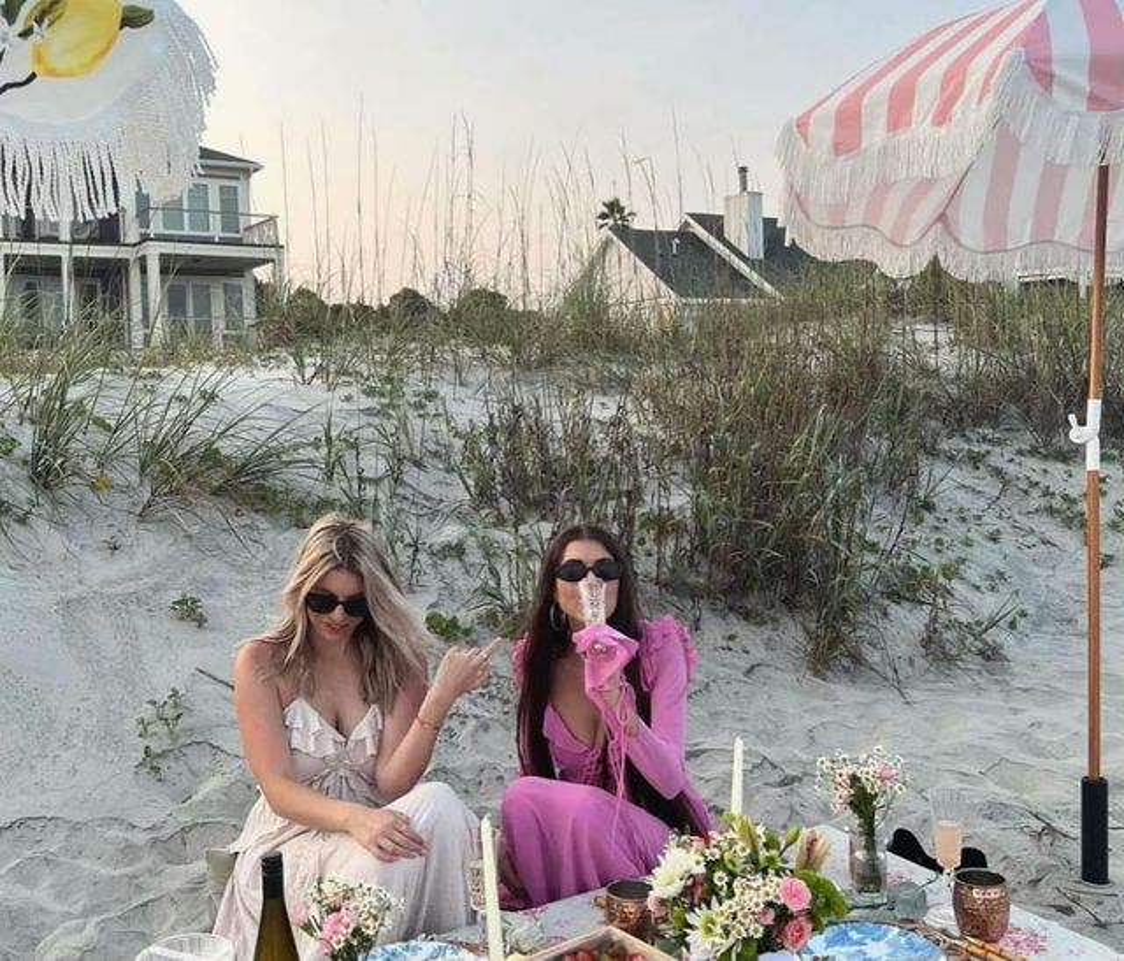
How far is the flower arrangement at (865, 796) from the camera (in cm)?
226.2
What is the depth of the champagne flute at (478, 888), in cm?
210.7
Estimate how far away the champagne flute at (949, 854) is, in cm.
223.6
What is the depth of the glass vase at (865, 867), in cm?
229.1
